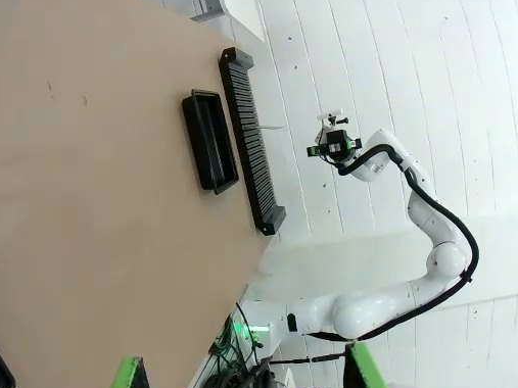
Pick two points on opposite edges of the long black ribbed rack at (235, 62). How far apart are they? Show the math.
Real size: about 47.7 cm
Edge pixels: (232, 48), (273, 234)
Size in pixels = sqrt((273 - 232)^2 + (234 - 48)^2) = 190 px
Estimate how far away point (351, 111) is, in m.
1.891
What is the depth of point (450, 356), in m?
2.170
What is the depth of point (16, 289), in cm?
25.5
